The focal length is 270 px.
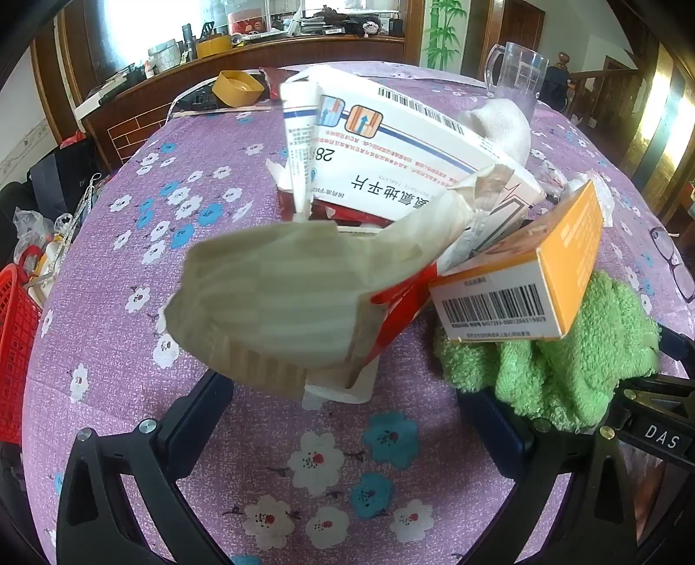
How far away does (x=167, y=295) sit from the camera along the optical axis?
0.435ft

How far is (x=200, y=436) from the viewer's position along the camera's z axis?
0.073 m

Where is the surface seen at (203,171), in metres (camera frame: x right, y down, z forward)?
(-0.133, -0.112, 0.206)

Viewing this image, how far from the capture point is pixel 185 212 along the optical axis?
173mm

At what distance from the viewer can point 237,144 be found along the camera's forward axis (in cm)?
23.1

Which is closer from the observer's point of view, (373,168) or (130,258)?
(373,168)

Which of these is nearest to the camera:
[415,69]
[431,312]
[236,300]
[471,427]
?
[236,300]

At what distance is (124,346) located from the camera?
0.374 feet

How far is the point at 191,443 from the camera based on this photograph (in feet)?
0.218

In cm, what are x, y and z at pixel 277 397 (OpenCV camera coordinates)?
(-2.9, 4.6, 10.6)

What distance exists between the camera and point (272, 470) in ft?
0.292

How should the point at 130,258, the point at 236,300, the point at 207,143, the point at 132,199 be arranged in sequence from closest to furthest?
the point at 236,300 → the point at 130,258 → the point at 132,199 → the point at 207,143

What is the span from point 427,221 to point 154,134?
0.437 m

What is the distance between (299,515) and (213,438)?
5.0 centimetres

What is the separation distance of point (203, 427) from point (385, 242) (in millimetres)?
86

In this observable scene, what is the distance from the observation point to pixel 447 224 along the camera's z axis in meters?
0.072

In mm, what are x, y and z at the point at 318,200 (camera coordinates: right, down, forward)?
(-11, -38, 108)

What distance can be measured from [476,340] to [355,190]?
73 millimetres

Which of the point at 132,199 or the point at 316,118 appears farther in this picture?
the point at 132,199

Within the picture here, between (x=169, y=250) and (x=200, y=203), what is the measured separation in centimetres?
4.9

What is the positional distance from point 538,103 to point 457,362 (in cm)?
73.4

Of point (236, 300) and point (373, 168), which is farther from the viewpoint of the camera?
point (373, 168)

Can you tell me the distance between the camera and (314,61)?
1.698 feet
